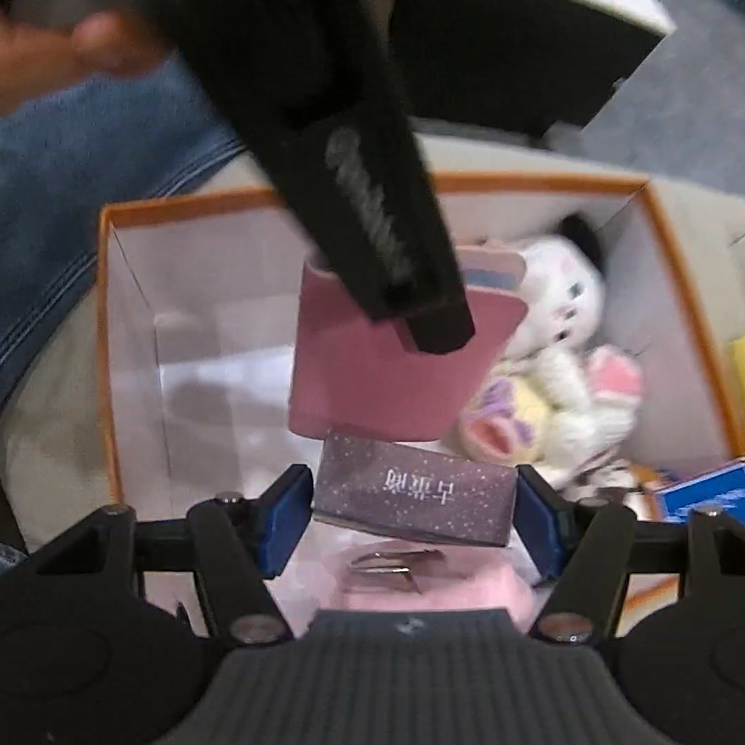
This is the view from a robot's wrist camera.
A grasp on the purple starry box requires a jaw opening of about 2.2 centimetres.
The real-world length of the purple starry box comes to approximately 4.8 centimetres.
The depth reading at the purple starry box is 11.9 centimetres.
